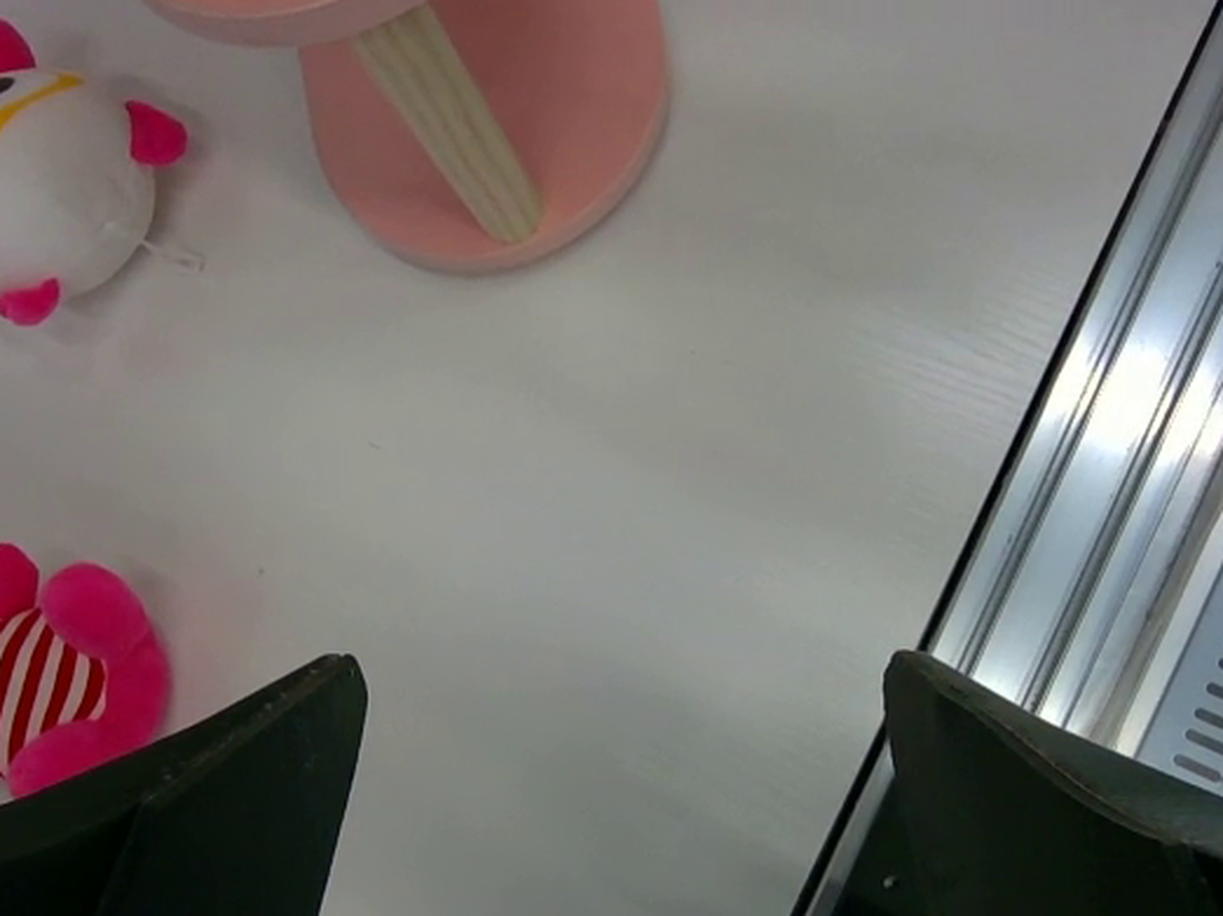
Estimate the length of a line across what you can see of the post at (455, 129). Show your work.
Actual size ≈ 2.8 cm
Endpoints: (425, 148), (489, 109)
Size in pixels = sqrt((489 - 425)^2 + (148 - 109)^2) = 75 px
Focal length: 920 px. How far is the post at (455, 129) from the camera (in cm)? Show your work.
Distance from the camera = focal length * actual size / size in pixels = 920 * 2.8 / 75 = 34.3 cm
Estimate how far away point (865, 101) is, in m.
0.419
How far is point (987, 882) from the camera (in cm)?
10.7
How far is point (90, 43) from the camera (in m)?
0.518
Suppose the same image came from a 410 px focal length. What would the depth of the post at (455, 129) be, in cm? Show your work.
Distance from the camera = focal length * actual size / size in pixels = 410 * 2.8 / 75 = 15.3 cm
